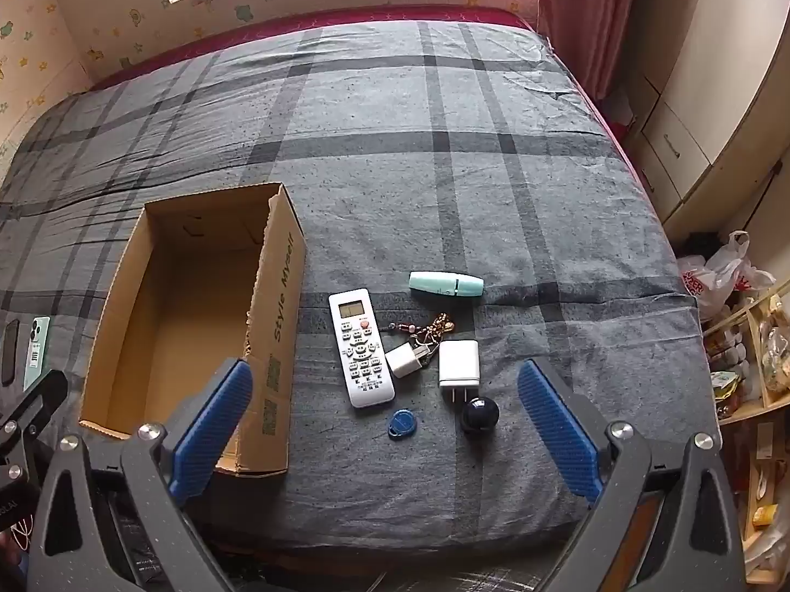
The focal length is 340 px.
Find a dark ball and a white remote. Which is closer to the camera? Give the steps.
Dark ball: at (479, 416), depth: about 29.1 cm
White remote: at (361, 354), depth: about 34.9 cm
Comparison: 29.1 < 34.9
Closer to the camera: dark ball
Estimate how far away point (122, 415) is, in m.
0.279
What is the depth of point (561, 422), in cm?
8.4
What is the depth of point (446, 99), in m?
0.598
